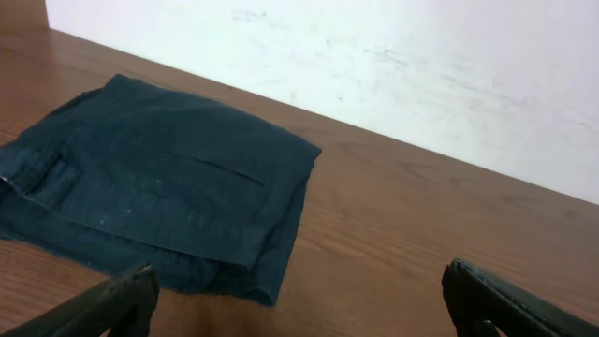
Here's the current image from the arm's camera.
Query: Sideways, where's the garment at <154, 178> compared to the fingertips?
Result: That's 13.0cm to the left.
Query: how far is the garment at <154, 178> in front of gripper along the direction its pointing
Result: It's 16.8cm.
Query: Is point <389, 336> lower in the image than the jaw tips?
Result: Yes.
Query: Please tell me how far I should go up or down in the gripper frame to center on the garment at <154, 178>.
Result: It's 5.4cm down in the gripper's frame.
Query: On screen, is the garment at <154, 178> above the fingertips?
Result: Yes.
